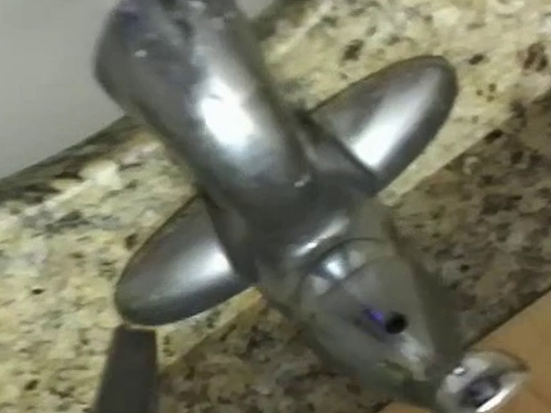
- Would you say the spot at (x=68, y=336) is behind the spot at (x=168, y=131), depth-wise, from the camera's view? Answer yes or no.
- yes
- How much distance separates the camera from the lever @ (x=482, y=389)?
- 8.9 inches
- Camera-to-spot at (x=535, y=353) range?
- 13.6 inches
